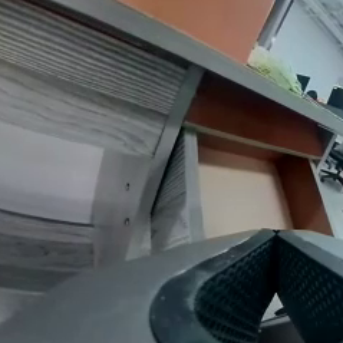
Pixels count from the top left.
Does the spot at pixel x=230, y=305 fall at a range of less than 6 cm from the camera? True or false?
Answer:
False.
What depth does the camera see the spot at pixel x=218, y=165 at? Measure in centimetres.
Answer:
Roughly 26 cm.
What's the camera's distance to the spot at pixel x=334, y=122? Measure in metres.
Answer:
Roughly 0.16 m.
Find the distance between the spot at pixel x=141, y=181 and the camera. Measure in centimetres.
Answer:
Roughly 20 cm.
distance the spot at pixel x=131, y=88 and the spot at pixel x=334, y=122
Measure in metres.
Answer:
Roughly 0.18 m.
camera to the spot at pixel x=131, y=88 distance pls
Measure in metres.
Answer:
Roughly 0.15 m.
